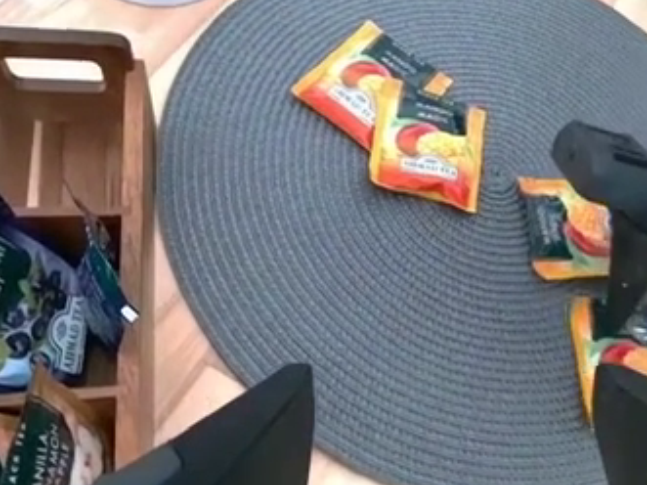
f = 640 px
Operator: What's the camera's distance to pixel (137, 476)?
A. 14 centimetres
B. 7 centimetres
C. 60 centimetres
D. 29 centimetres
Robot: B.
Operator: What's the camera's distance to pixel (77, 466)?
A. 22 centimetres
B. 41 centimetres
Robot: A.
Operator: What's the camera's distance to pixel (354, 220)?
A. 34 centimetres
B. 55 centimetres
Robot: A.
Operator: What's the camera's distance to pixel (604, 233)?
A. 19 centimetres
B. 34 centimetres
Robot: B.
